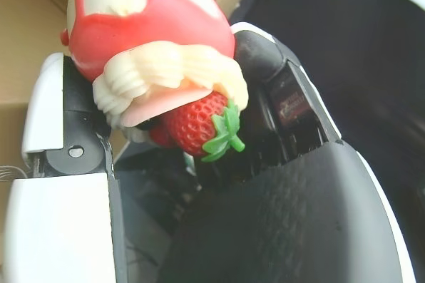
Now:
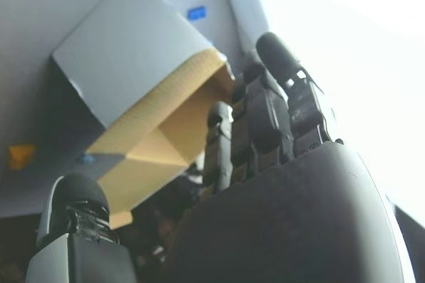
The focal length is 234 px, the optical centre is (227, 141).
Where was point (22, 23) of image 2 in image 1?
out of view
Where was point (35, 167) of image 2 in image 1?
out of view
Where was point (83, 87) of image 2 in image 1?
out of view
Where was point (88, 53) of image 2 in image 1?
out of view
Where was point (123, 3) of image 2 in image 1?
out of view
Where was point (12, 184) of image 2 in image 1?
out of view
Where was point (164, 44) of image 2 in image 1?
out of view
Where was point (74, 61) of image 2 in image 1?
out of view
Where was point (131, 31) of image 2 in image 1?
out of view
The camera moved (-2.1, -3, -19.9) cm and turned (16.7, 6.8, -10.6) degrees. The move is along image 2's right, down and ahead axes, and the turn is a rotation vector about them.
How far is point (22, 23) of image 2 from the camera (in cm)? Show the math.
Same point in image 1: out of view, so can't triangulate
Estimated depth ≈ 23.8 cm
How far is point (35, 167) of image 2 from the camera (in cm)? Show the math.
Same point in image 1: out of view, so can't triangulate
Estimated depth ≈ 40.9 cm
